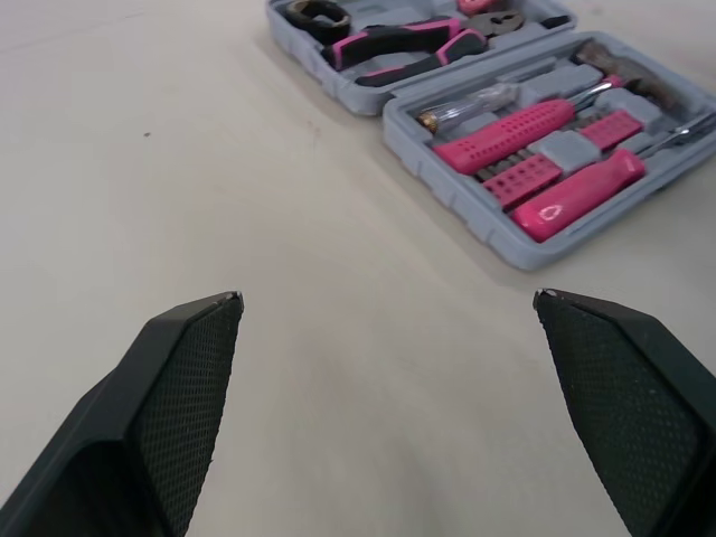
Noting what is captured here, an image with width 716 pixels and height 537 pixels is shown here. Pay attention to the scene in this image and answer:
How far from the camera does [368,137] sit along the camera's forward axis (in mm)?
236

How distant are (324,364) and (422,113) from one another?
142 millimetres

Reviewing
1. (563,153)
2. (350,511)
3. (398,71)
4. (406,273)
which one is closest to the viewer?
(350,511)

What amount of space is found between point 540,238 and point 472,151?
5.4 centimetres

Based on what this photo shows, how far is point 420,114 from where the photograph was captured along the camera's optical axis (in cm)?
22.8

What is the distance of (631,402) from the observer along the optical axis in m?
0.068

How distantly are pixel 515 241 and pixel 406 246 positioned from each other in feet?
0.152

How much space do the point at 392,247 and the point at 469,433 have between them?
0.083m

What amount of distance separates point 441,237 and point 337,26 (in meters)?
0.156

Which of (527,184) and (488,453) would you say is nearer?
(488,453)

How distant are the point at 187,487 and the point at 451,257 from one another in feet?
0.484

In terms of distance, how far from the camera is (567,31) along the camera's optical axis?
0.985ft

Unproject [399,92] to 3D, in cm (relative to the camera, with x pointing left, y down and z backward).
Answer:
(-2.2, -9.6, -23.5)

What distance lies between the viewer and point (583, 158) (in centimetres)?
21.6

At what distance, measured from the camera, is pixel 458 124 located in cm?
23.4

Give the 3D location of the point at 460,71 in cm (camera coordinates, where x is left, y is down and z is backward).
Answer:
(-5.9, -11.6, -25.3)

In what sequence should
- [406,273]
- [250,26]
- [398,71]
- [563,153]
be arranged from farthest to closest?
[250,26] → [398,71] → [563,153] → [406,273]

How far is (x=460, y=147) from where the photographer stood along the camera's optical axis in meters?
0.212

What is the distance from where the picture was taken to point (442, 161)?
0.662 feet

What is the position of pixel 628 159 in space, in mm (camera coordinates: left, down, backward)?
(-133, -55, -214)

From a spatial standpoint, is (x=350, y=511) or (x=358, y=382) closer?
(x=350, y=511)

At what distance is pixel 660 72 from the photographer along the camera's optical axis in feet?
0.911

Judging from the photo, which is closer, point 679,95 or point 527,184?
point 527,184
